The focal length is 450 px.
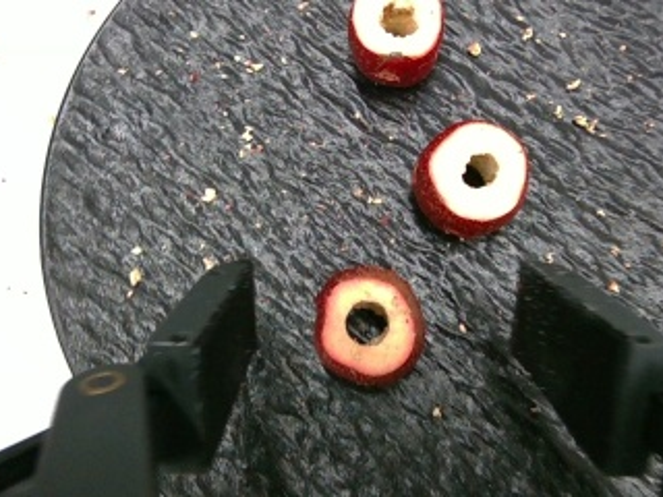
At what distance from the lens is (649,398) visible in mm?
64

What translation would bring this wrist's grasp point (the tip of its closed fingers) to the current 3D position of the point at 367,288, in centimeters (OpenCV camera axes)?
(-0.3, 0.4, 0.2)

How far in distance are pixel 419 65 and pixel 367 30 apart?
0.018 metres

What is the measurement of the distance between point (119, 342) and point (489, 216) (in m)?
0.108

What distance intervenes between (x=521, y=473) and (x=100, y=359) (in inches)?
4.61

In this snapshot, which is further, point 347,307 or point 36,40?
point 36,40

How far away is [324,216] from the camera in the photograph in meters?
0.140

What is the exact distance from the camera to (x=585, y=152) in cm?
13.2

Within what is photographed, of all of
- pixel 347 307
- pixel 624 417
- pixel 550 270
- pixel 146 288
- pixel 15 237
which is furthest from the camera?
pixel 15 237

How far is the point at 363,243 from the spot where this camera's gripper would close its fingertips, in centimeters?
2.6

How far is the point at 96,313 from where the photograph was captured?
13.0cm

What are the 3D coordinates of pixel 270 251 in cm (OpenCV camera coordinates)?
(-1.9, 0.1, 13.9)

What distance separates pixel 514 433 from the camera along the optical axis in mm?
118

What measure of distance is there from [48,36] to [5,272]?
0.295ft

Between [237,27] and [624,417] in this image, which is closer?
[624,417]

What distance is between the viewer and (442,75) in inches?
5.59

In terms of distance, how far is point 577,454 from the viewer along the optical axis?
0.114 m

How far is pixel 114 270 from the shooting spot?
0.440ft

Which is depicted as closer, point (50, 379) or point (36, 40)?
point (50, 379)

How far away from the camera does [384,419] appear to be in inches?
4.87

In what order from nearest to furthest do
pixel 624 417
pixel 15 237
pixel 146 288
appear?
pixel 624 417 → pixel 146 288 → pixel 15 237

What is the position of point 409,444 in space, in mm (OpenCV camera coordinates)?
(21, 53, 121)

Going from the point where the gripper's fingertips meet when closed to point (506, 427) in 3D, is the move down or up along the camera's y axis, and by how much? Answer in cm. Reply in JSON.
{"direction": "down", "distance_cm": 4.2}

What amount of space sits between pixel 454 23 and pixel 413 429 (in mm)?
125

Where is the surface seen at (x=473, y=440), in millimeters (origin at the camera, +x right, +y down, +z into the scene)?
(38, 51, 119)

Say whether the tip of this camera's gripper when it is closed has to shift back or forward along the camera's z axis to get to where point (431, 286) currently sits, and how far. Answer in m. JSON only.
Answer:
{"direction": "forward", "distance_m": 0.020}

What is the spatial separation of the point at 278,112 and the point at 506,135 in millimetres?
71
